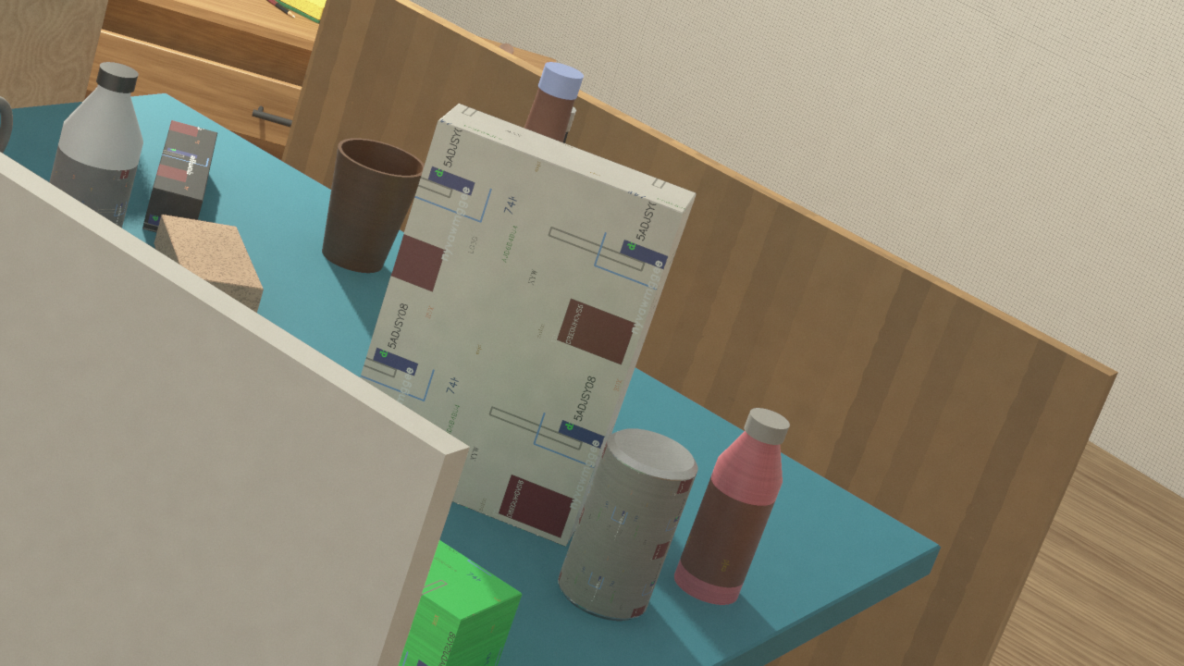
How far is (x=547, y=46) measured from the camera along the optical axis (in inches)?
226.14

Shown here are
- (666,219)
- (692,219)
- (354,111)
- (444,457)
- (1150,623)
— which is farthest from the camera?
(1150,623)

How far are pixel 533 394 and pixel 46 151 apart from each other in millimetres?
639

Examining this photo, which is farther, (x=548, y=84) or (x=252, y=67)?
(x=252, y=67)

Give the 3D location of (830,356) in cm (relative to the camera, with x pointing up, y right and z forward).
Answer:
(-2.2, 22.5, 219.6)

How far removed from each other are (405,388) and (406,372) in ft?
0.043

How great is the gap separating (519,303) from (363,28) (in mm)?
873

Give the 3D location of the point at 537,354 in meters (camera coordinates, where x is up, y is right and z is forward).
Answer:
(-0.015, -0.039, 1.657)

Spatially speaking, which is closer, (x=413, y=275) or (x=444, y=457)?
(x=444, y=457)

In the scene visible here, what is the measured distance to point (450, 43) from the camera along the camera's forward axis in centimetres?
238.6

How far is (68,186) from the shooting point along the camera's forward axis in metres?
1.805

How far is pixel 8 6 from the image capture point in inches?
88.24

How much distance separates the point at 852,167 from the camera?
17.021ft

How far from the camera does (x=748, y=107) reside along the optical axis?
17.583 feet

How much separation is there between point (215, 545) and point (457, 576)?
0.257m

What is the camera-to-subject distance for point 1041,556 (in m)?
4.252

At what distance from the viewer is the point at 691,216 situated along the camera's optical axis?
2.257 meters

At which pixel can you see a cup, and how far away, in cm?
[368, 203], 201.3 cm
